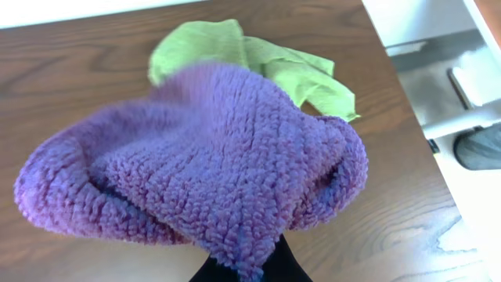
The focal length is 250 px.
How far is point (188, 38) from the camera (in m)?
0.410
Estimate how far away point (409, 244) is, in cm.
44.2
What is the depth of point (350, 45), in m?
0.519
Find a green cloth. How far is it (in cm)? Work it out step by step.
Position in the image: (202, 40)
Opposite edges: (158, 45), (333, 78)
Span in the image = √((333 − 158)² + (78 − 45)²) = 178 px
Physical span ≈ 29.8 cm
Distance from the camera = focal length × physical span ÷ span in the image = 250 × 29.8 ÷ 178 = 41.9 cm
